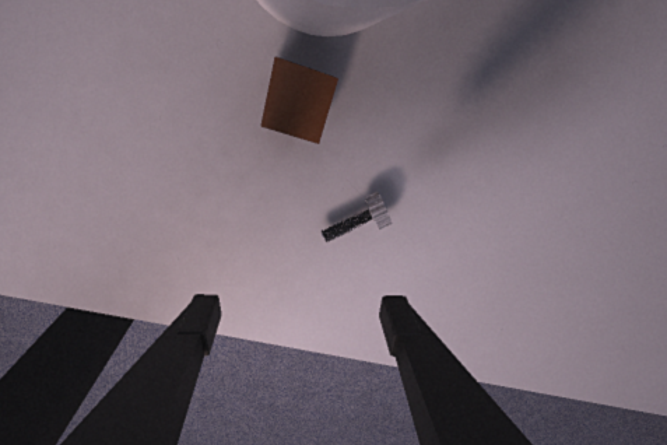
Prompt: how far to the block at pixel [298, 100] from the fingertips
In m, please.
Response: 0.081 meters

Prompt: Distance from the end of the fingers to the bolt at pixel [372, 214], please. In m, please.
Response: 0.070 meters

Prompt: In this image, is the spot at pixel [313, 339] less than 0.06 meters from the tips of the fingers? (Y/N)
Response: N

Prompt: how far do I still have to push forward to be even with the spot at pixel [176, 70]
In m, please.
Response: 0.076 meters

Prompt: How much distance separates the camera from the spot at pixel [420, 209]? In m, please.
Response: 0.183 meters

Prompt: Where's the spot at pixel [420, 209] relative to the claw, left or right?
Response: right

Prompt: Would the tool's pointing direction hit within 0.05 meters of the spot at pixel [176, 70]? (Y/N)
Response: N

